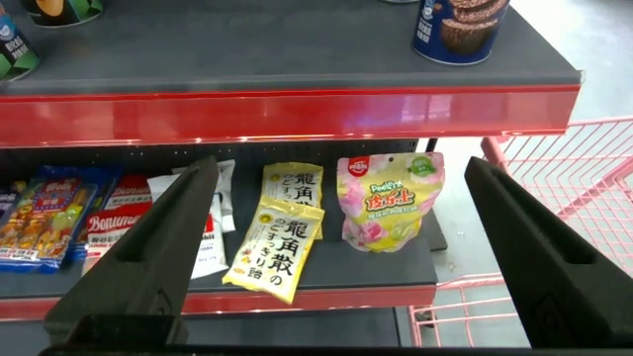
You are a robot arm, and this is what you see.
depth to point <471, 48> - 0.25m
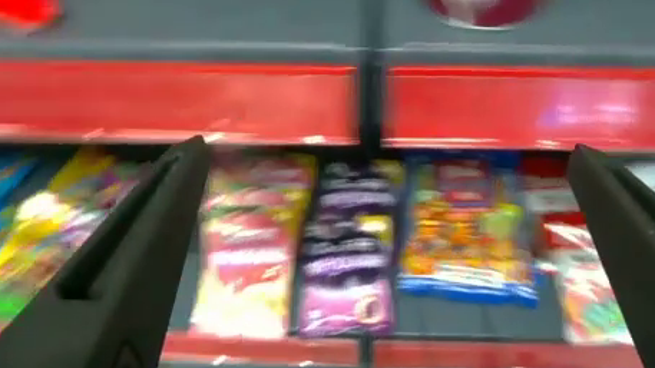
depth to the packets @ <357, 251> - 0.58m
